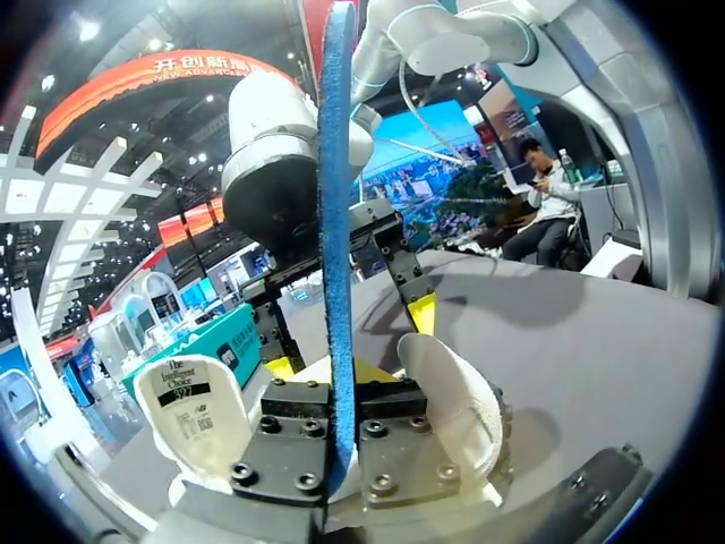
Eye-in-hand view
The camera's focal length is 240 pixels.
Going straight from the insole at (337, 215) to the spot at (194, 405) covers 0.14m.
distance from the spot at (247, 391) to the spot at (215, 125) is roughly 5.88m
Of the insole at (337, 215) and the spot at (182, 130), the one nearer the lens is the insole at (337, 215).
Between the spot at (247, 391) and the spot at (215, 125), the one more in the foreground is the spot at (247, 391).
